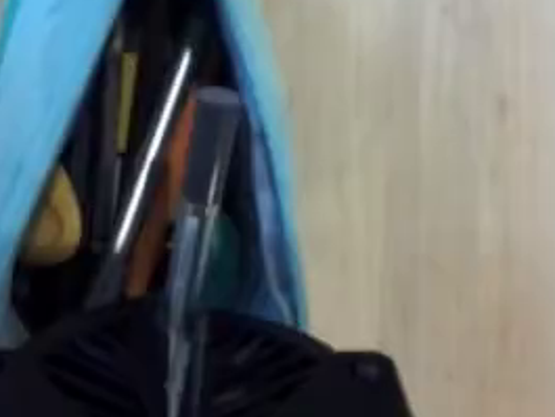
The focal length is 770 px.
Depth comparison of the surface at x=438, y=42 and the surface at x=294, y=353: the farther is the surface at x=438, y=42.
The surface at x=512, y=350 has a depth from the camera of 0.360 metres.
Going straight from the surface at x=428, y=45 to the surface at x=422, y=13 covers 0.014 metres.
Measured from the camera, the closer of the surface at x=57, y=413 and the surface at x=422, y=13 is the surface at x=57, y=413.
The direct distance between the surface at x=438, y=42 and the surface at x=290, y=36 works out to 0.069 metres.
The surface at x=428, y=45 lies at roughly 0.352 metres from the camera.
